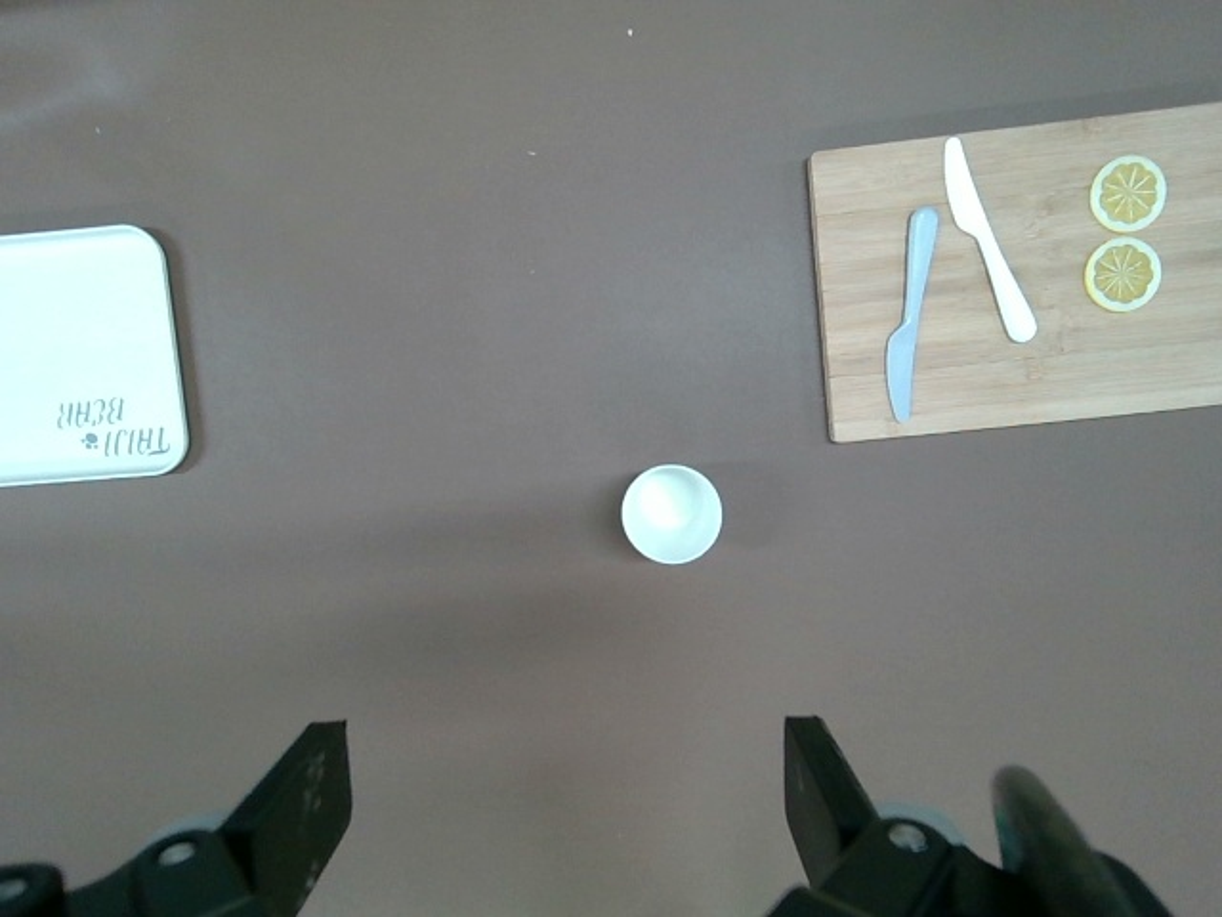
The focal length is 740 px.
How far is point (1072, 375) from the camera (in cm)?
60.2
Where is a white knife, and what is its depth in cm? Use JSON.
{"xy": [961, 190], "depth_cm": 59.3}
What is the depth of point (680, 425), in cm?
63.5
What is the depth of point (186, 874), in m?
0.099
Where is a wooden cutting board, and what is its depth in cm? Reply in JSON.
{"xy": [1093, 363], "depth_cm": 60.0}
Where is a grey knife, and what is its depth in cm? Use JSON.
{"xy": [923, 224], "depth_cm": 59.6}
